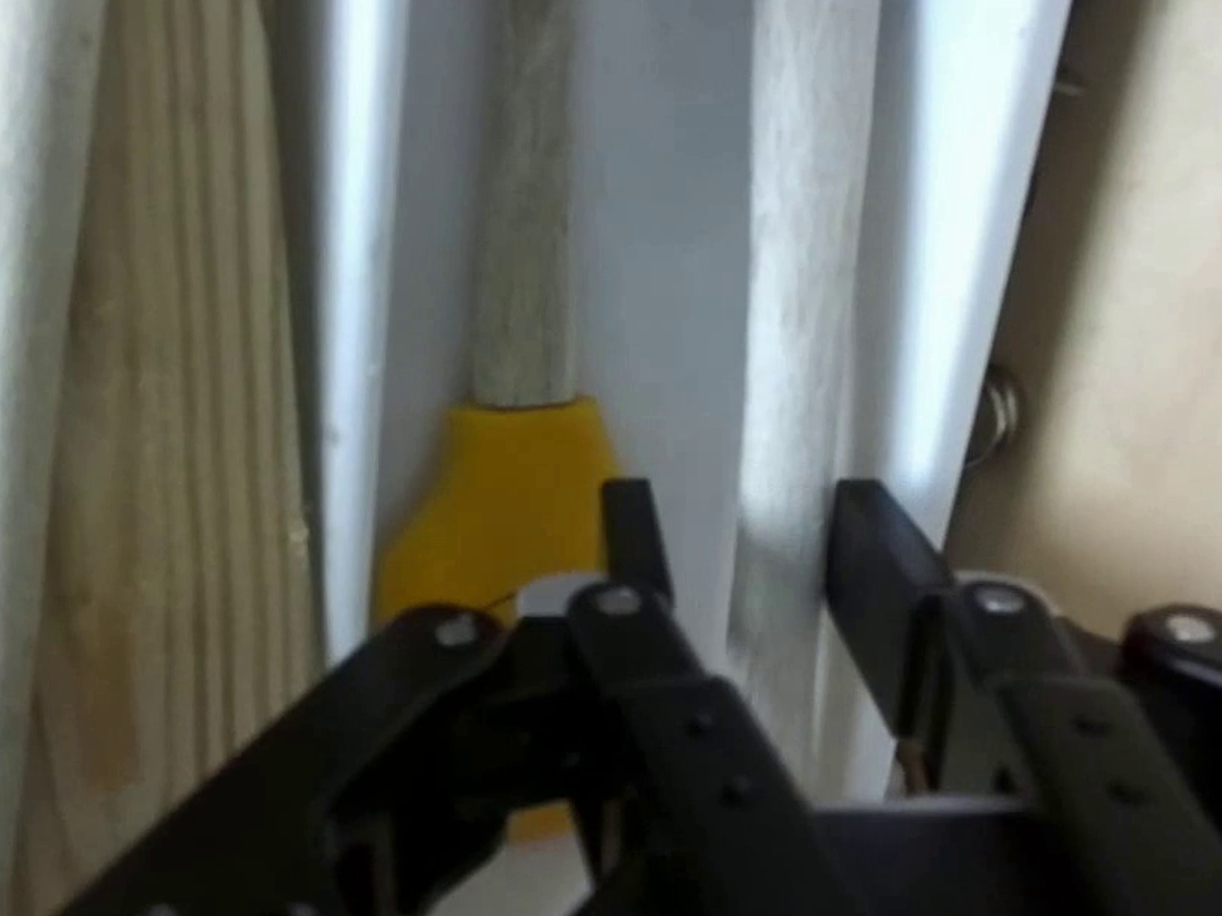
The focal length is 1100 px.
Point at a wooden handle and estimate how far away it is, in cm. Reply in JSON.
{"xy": [800, 293], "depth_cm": 16.4}
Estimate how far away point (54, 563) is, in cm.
12.6
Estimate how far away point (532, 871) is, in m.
0.208
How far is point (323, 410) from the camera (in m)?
0.141
